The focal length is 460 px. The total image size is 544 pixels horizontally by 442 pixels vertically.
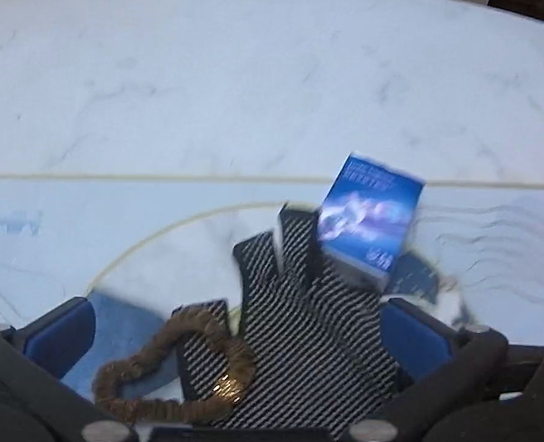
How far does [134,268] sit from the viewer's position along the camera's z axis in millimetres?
251

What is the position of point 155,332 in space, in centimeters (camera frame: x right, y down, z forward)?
(-6.1, 5.9, 23.1)

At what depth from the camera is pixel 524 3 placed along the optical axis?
2018 millimetres

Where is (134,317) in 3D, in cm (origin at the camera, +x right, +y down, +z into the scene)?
(-7.3, 5.3, 23.5)

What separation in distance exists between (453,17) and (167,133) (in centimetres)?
34.3

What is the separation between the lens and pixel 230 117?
32.4cm

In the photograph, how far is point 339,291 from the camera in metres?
0.218

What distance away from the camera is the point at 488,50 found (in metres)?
0.406

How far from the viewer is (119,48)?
36.9 centimetres

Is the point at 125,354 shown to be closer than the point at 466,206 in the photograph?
Yes

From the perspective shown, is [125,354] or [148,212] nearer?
[125,354]

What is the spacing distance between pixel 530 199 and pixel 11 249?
0.356m

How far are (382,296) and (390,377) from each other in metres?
0.055

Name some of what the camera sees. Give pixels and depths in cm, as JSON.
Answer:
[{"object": "black-and-white patterned glove", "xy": [300, 330], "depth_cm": 22.4}, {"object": "white marble table", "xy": [190, 74], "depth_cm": 35.0}, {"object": "brown scrunchie", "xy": [172, 382], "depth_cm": 21.6}, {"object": "small blue box", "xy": [373, 223], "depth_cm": 24.4}]

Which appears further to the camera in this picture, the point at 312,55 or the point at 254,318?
the point at 312,55

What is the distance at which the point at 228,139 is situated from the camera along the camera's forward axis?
31.1 centimetres

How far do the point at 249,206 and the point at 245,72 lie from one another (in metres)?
0.133

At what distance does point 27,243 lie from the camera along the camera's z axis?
0.254 metres
